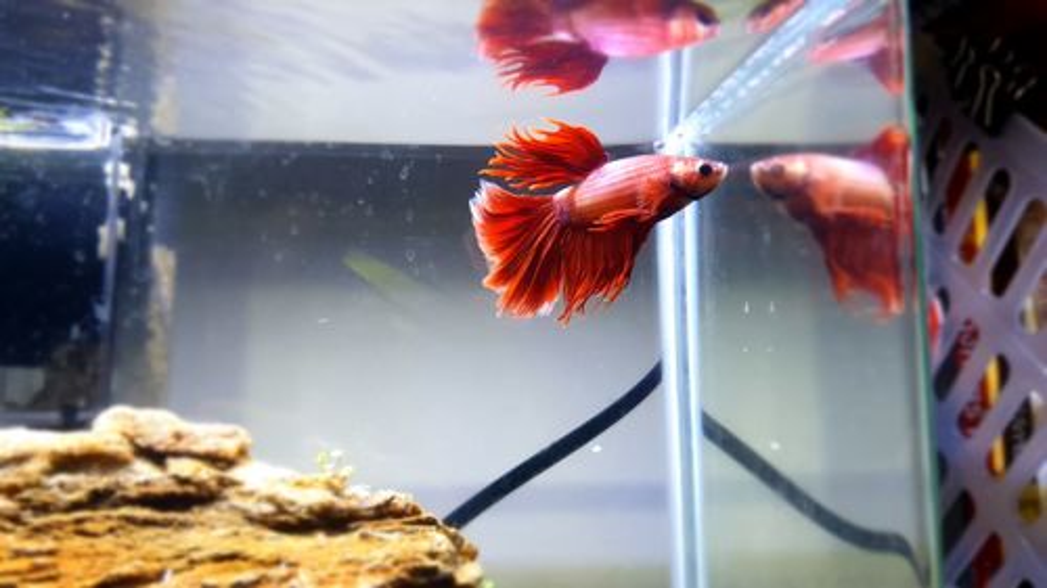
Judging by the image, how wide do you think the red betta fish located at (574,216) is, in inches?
1.7
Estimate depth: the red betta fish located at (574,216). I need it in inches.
11.5
